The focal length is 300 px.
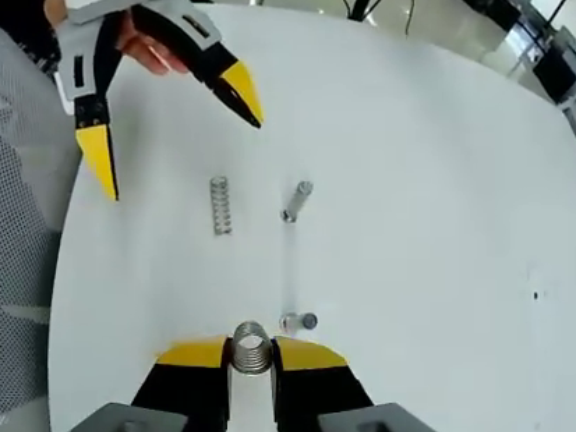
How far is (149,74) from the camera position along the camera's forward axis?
1.067ft

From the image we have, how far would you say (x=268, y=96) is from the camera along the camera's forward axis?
345 millimetres

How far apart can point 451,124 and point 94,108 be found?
0.475 m

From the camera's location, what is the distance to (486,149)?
16.40 inches

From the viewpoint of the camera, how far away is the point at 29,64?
7.10 inches

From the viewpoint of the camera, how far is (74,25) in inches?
4.87

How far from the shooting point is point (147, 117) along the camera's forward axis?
0.293 metres

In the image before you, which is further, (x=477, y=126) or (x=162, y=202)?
(x=477, y=126)

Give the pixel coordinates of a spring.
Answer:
[254, 349]

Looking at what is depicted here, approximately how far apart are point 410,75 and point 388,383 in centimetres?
45.4

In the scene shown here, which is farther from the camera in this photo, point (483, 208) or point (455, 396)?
point (483, 208)

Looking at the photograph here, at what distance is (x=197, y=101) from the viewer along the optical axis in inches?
12.53

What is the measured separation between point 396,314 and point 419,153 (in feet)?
0.709

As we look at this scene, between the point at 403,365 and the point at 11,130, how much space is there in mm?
433

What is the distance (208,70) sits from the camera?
176 mm

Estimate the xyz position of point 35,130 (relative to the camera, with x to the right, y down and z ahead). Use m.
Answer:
(-0.246, -0.091, 0.207)

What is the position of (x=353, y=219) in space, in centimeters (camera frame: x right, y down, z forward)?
(6.7, 0.3, 29.5)
